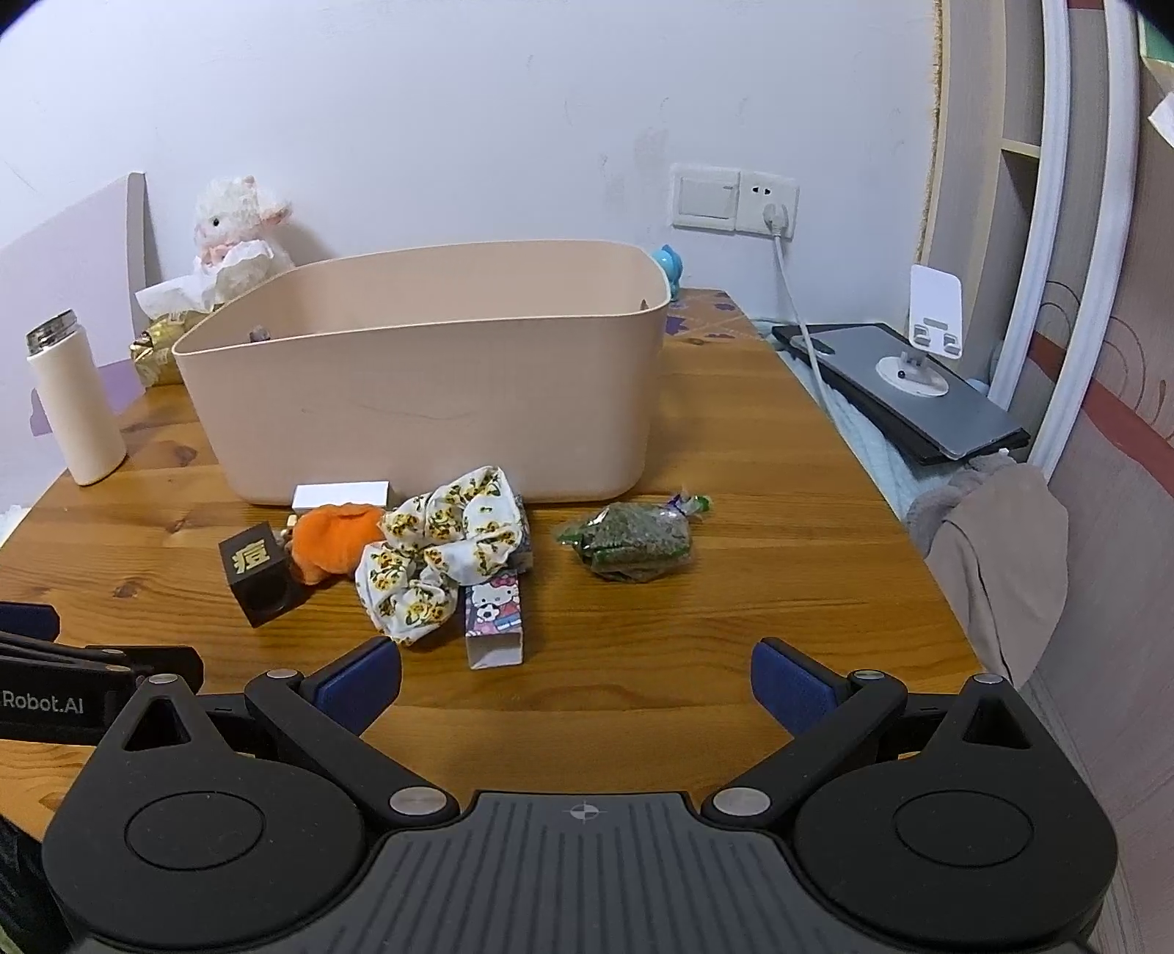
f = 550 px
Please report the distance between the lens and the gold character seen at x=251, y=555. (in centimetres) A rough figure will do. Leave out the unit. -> 23
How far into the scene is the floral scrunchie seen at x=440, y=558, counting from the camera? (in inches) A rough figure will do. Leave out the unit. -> 9
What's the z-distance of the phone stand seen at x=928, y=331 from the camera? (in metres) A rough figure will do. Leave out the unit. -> 0.50
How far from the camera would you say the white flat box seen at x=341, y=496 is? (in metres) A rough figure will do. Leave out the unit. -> 0.27
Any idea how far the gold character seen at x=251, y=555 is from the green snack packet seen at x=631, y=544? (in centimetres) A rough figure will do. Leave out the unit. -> 19
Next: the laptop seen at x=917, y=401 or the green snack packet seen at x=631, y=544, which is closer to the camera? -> green snack packet
